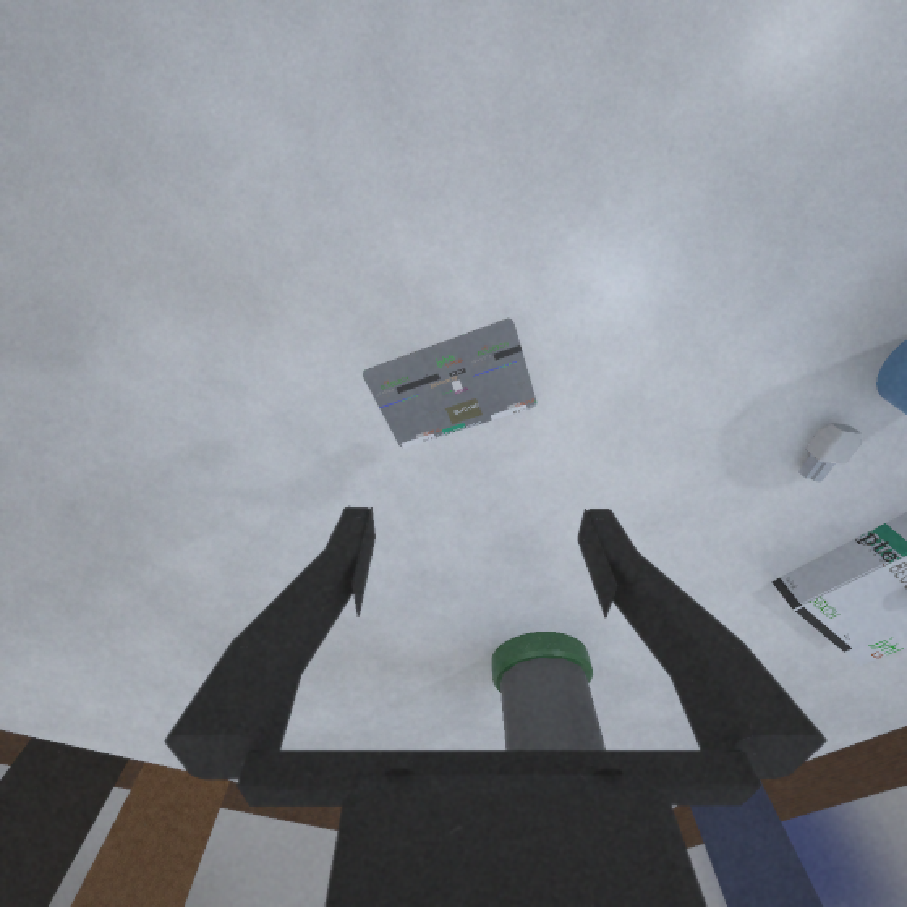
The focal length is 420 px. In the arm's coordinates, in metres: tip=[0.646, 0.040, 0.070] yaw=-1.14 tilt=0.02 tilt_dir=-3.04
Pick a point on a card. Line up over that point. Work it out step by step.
Card: pixel (452, 384)
Spot straight below the gripper: (467, 373)
Gap right in the image ≈ -0.008 m
Gap up in the image ≈ -0.007 m
Image right, in the arm's axes = (cos(yaw), sin(yaw)) = (cos(-1.14), sin(-1.14)) = (0.418, -0.909)
Image up, in the arm's axes = (-sin(yaw), cos(yaw)) = (0.909, 0.418)
Move = gap right × image right + gap up × image up = -0.008 × (0.418, -0.909) + (-0.007) × (0.909, 0.418) = (-0.010, 0.004) m
Target = tip + move = (0.646, 0.040) + (-0.010, 0.004) = (0.636, 0.044) m
Distance to move = √((-0.010)² + 0.004²) = 0.011 m
Lined up before moving (within 0.02 m)? 0.011 < 0.02, so yes
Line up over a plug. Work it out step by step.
Plug: pixel (830, 451)
Spot straight below the gripper: (467, 373)
Gap right in the image ≈ 0.210 m
Gap up in the image ≈ -0.038 m
Image right, in the arm's axes = (cos(yaw), sin(yaw)) = (cos(-1.14), sin(-1.14)) = (0.418, -0.909)
Image up, in the arm's axes = (-sin(yaw), cos(yaw)) = (0.909, 0.418)
Move = gap right × image right + gap up × image up = 0.210 × (0.418, -0.909) + (-0.038) × (0.909, 0.418) = (0.053, -0.207) m
Target = tip + move = (0.646, 0.040) + (0.053, -0.207) = (0.699, -0.167) m
Distance to move = √(0.053² + (-0.207)²) = 0.214 m
Lined up before moving (within 0.02 m)? 0.214 ≥ 0.02, so no
